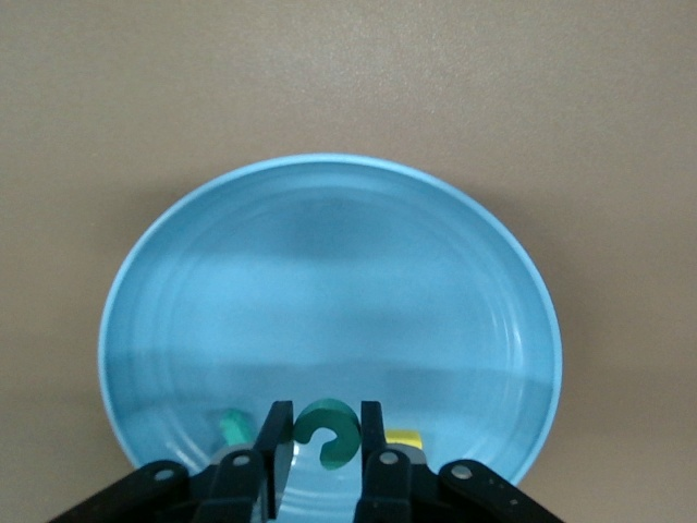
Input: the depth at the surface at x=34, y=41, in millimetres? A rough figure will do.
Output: 169 millimetres
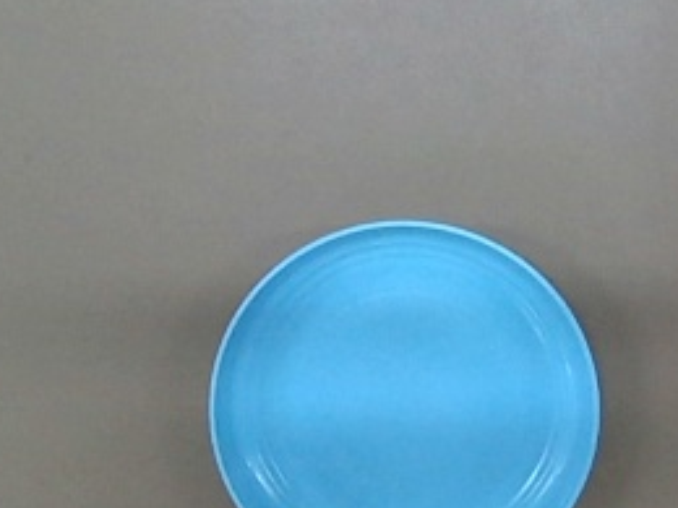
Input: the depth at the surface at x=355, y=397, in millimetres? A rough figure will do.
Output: 542 millimetres
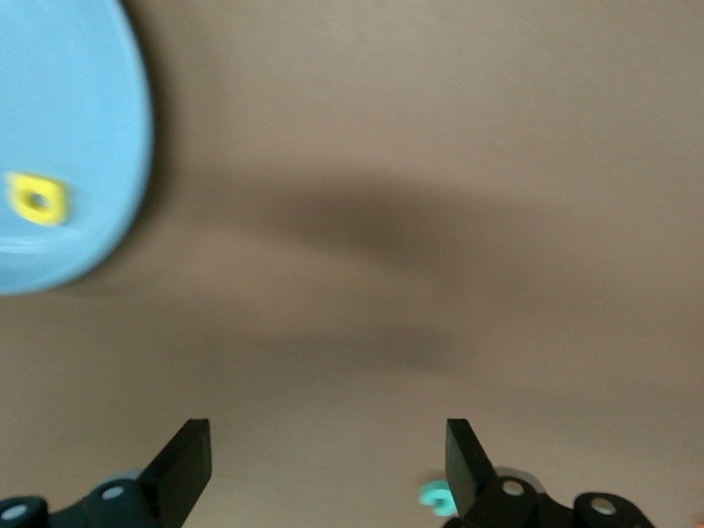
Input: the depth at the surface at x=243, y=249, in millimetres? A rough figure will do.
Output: 233 millimetres
